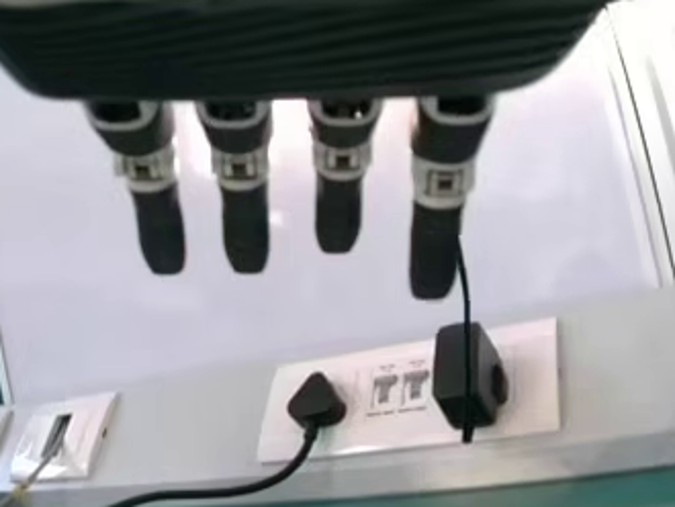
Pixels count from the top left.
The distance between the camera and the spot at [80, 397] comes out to 68.0 centimetres.
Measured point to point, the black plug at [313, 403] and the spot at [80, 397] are 27.0 centimetres apart.
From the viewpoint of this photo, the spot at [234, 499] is 53.7 centimetres away.
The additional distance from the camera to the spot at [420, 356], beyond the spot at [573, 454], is 10.0 centimetres.
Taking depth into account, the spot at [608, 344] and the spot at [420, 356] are 13.1 centimetres apart.
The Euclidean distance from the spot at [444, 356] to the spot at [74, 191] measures 43.5 centimetres.
